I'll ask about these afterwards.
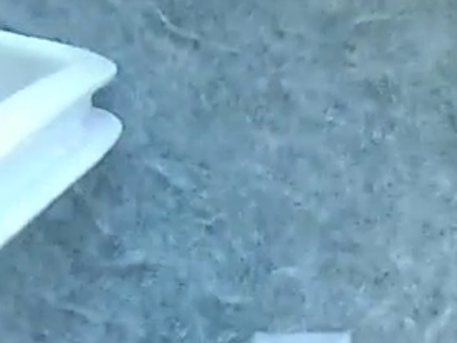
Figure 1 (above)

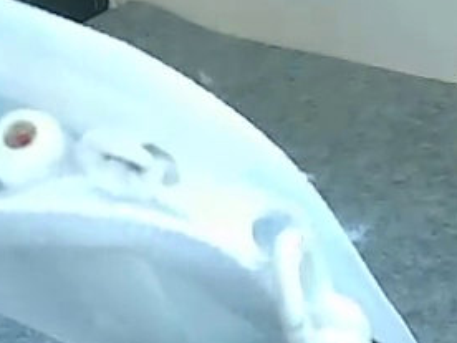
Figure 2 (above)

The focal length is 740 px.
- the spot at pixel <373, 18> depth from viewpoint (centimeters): 53.6
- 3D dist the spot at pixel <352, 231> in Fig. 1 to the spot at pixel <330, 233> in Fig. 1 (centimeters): 0.6
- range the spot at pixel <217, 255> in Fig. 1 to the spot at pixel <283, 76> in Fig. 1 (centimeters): 5.3
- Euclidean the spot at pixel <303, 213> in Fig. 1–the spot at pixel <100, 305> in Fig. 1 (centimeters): 6.0
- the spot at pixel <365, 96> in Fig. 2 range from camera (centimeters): 51.0
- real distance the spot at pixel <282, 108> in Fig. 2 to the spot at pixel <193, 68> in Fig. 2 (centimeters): 11.3
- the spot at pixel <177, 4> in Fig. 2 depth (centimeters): 69.3
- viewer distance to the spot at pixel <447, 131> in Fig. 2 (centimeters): 44.9
